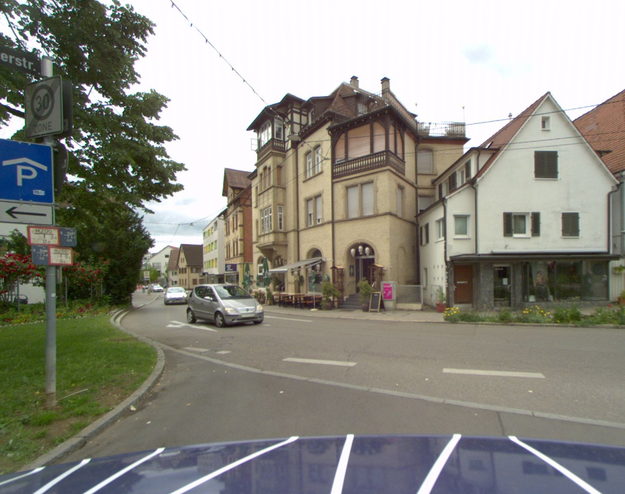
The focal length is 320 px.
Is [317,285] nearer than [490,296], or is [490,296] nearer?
[490,296]

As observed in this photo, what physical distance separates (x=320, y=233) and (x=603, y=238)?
15085mm

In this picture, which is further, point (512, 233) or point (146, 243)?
point (146, 243)

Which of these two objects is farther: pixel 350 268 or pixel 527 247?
pixel 350 268

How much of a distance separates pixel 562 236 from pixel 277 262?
19168mm

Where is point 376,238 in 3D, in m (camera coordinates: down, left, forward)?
(-0.48, -3.63, 17.35)

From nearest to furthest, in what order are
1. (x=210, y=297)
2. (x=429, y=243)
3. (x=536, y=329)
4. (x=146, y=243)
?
(x=536, y=329) < (x=210, y=297) < (x=429, y=243) < (x=146, y=243)

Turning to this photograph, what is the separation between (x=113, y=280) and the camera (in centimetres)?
2062

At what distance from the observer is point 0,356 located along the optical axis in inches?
270

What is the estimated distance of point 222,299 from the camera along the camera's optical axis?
12.1m

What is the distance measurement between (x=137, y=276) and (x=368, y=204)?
15.4 m

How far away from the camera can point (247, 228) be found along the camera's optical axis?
3808 cm

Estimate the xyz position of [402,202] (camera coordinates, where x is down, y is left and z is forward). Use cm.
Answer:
(-271, -555, 1889)

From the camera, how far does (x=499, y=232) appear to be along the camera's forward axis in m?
13.9

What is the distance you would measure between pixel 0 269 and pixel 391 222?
17.2 m

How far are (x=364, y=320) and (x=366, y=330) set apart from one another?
11.1 feet

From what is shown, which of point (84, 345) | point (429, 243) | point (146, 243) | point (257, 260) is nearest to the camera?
point (84, 345)

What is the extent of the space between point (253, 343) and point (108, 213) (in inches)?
207

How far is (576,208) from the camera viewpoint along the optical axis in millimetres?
13764

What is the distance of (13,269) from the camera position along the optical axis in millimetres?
14459

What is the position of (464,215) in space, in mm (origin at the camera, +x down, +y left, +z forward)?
(-1500, -7250, 14423)

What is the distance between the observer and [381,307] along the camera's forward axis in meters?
15.8

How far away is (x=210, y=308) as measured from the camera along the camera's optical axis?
11.9 m
